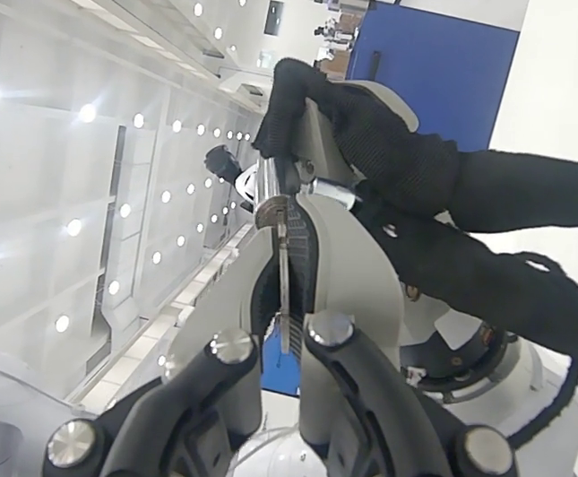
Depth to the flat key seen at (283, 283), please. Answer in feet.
0.4
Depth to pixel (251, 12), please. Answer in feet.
17.4
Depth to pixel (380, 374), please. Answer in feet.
0.3
